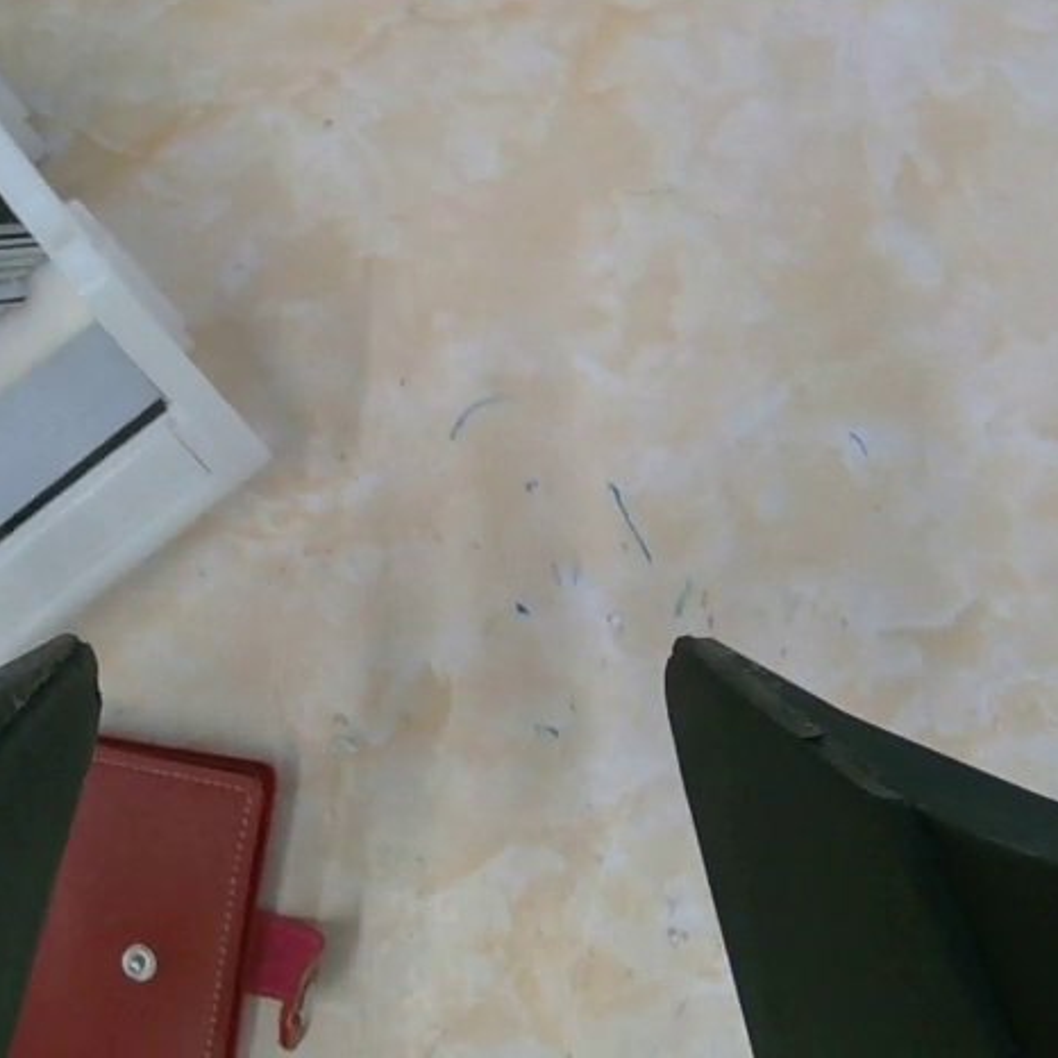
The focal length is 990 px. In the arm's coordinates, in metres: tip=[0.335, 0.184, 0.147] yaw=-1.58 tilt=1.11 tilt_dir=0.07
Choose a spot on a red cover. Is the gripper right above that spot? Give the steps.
Red cover: pixel (155, 886)
Where the gripper would land: (473, 701)
Offset right in the image: about -0.082 m
Offset up in the image: about -0.049 m
Image right, in the arm's axes = (cos(yaw), sin(yaw)) = (cos(-1.58), sin(-1.58)) = (-0.009, -1.000)
Image up, in the arm's axes = (-sin(yaw), cos(yaw)) = (1.000, -0.009)
Move = offset right * image right + offset up * image up = -0.082 * (-0.009, -1.000) + (-0.049) * (1.000, -0.009) = (-0.048, 0.082) m
Goal = tip + move = (0.335, 0.184) + (-0.048, 0.082) = (0.287, 0.266) m
Length of the move = sqrt((-0.048)^2 + 0.082^2) = 0.095 m
Lined up (within 0.02 m)? 0.095 >= 0.02, so no
